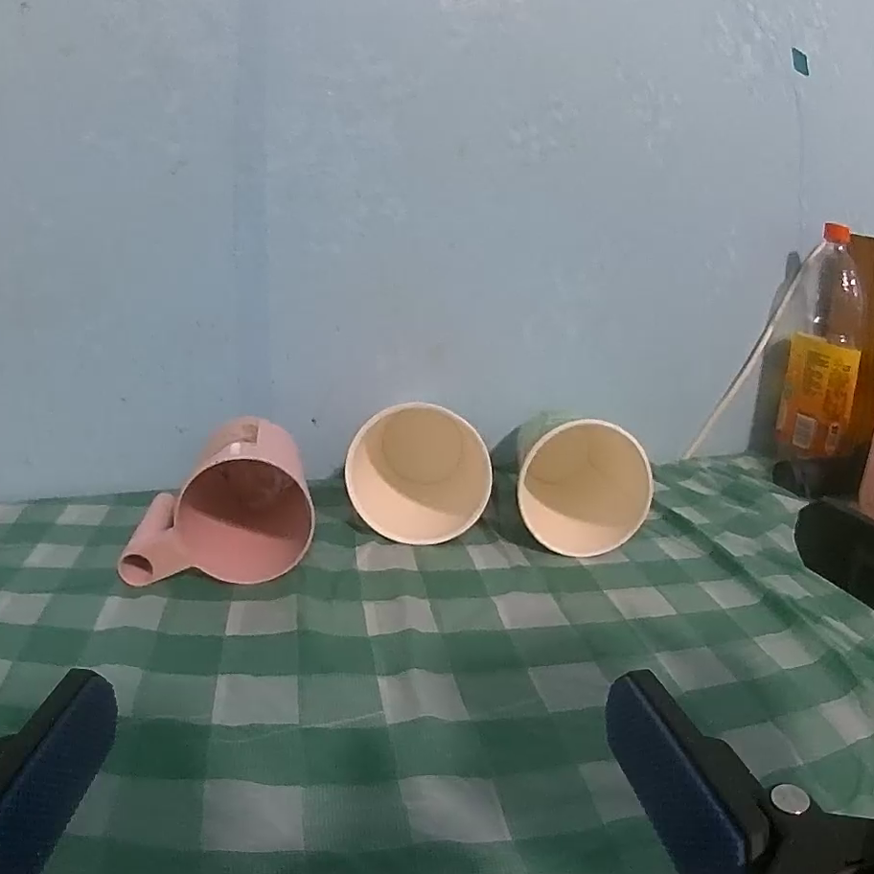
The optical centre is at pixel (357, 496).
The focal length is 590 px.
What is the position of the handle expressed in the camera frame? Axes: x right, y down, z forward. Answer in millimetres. (-108, 24, 305)
